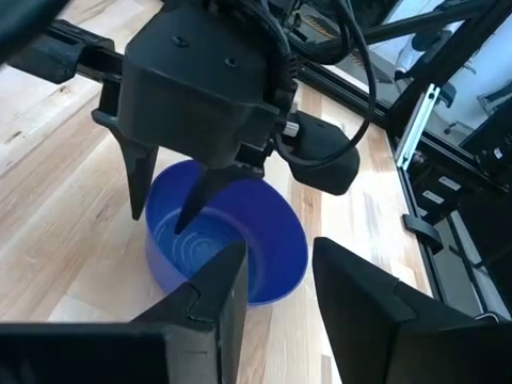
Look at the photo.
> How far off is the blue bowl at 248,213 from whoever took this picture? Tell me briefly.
Looks like 29.3 cm.
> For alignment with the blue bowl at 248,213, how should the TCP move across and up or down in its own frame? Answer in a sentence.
The gripper should go 1.4 cm to the left and 6.0 cm down.
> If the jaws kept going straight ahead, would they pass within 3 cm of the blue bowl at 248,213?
Nope.
